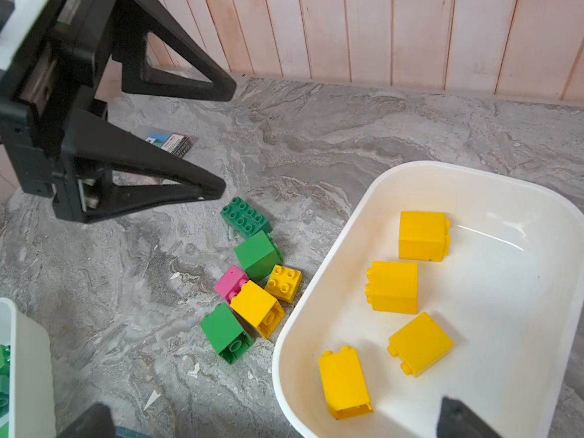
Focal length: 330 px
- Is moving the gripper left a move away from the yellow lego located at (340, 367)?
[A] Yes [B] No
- A
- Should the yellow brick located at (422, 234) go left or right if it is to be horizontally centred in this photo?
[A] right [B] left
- B
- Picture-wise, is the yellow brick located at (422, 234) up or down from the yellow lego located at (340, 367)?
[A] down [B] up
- B
